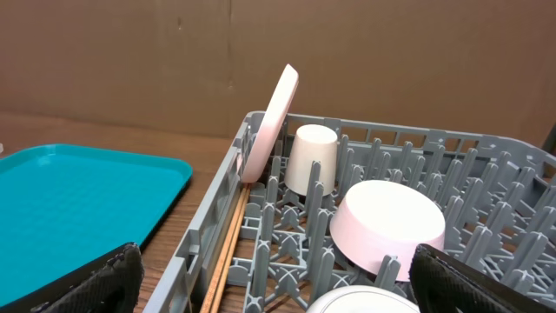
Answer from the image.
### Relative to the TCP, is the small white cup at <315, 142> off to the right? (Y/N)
Y

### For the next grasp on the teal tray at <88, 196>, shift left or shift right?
Easy: left.

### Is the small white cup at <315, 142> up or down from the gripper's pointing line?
Move the gripper down.

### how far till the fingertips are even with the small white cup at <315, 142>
About 27.2 centimetres, forward only.

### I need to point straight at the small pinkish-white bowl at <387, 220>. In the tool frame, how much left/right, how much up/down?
Move 10.4 centimetres right and 9.5 centimetres down.

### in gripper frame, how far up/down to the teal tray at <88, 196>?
The gripper should go 15.2 centimetres down.

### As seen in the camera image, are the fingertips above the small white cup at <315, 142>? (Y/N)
N.

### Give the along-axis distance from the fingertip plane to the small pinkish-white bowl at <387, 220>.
Still 14.5 centimetres.

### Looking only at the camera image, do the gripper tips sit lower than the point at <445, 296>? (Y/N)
N.

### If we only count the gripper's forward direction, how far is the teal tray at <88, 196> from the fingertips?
Approx. 27.0 centimetres.

